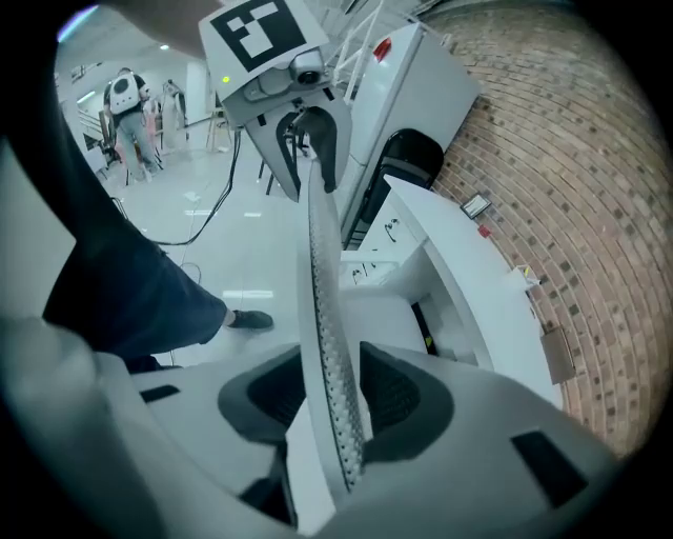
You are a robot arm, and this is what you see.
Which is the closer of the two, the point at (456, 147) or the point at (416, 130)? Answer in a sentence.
The point at (416, 130) is closer.
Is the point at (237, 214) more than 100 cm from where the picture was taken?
Yes.
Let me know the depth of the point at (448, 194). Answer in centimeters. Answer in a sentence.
It's roughly 87.3 cm from the lens.
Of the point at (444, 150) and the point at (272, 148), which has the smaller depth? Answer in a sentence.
The point at (272, 148) is nearer the lens.
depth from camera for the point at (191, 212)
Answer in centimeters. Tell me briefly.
Close to 111.1 cm.
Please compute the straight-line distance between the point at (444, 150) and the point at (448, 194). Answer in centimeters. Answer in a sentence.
It's about 29.1 cm.
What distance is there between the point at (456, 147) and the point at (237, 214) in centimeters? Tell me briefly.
Estimated: 178.3 cm.
